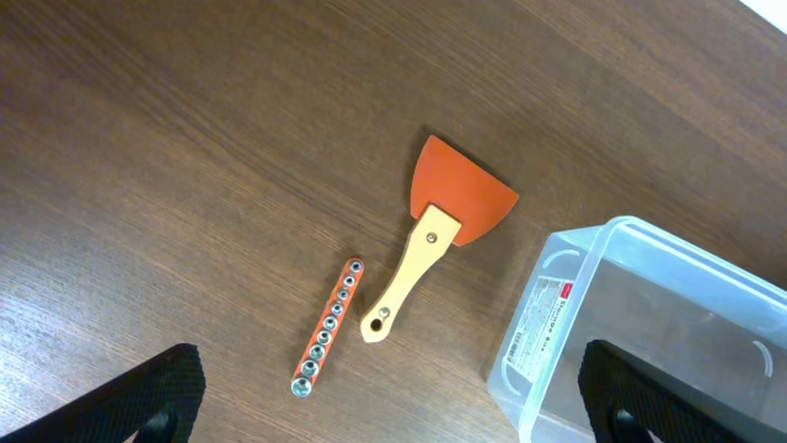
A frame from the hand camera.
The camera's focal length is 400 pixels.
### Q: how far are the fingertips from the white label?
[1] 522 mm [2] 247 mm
2

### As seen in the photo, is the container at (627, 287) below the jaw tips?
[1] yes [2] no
2

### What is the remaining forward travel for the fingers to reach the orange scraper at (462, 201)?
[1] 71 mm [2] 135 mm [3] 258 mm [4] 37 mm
3

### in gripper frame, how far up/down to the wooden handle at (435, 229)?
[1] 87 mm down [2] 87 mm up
1

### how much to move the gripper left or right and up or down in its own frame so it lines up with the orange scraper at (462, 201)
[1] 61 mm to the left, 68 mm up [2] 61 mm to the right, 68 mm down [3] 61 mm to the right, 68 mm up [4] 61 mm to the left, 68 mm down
2

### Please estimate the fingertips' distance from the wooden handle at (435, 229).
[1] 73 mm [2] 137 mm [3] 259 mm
3

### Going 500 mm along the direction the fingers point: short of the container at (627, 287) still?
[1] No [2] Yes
1

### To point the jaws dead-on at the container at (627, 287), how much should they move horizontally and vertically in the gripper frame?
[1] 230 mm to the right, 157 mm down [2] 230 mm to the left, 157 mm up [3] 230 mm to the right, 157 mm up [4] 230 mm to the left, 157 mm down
1

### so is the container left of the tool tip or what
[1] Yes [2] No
2

